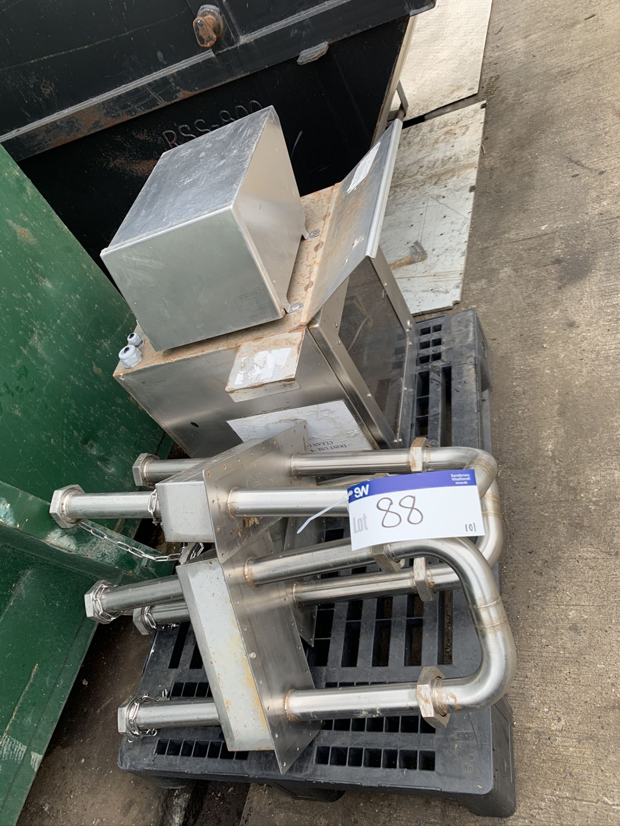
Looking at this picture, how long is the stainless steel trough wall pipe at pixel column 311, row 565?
Physically, the stainless steel trough wall pipe at pixel column 311, row 565 is about 0.76 metres in length.
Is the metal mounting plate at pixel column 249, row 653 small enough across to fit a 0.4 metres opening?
Yes
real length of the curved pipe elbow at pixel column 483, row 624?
Lengthwise, the curved pipe elbow at pixel column 483, row 624 comes in at around 0.26 metres.
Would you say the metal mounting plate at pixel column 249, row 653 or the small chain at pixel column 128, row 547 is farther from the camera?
From the camera's viewpoint, the farther of the metal mounting plate at pixel column 249, row 653 and the small chain at pixel column 128, row 547 is the small chain.
